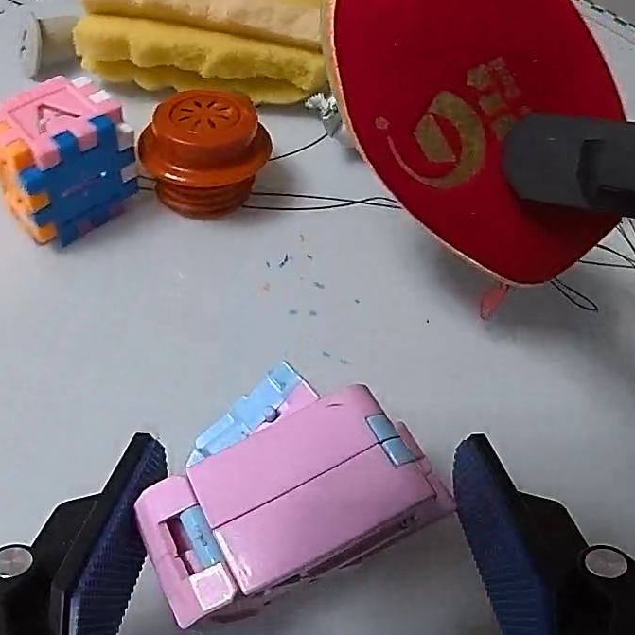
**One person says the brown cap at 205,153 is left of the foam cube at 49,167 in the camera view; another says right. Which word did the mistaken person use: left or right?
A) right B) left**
B

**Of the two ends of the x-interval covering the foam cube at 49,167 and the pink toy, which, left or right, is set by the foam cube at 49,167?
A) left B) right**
A

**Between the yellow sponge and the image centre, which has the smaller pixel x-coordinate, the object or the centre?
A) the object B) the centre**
A

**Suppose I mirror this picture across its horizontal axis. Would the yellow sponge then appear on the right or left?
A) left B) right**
A

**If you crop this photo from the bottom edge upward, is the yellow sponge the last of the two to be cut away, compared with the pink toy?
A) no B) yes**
B

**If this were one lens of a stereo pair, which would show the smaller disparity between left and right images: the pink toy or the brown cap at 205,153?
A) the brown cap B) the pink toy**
A

